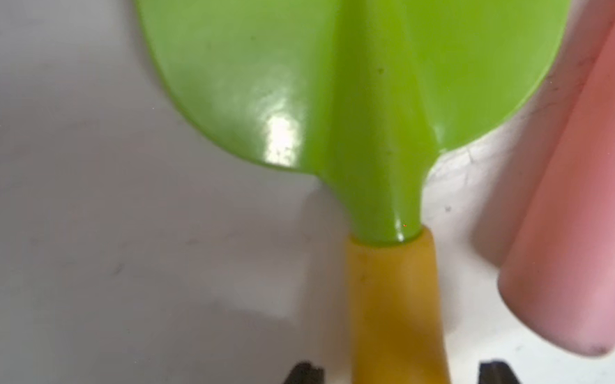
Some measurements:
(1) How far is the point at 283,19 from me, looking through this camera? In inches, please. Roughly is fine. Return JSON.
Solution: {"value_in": 3}
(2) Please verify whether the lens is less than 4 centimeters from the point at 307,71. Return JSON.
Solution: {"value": false}
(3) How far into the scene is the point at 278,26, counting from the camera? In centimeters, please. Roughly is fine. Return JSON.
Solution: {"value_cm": 7}
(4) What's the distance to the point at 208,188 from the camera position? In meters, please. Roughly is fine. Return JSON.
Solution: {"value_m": 0.09}
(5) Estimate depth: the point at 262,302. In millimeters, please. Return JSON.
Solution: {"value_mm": 104}
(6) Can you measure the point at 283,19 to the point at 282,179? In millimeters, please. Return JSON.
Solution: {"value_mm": 30}
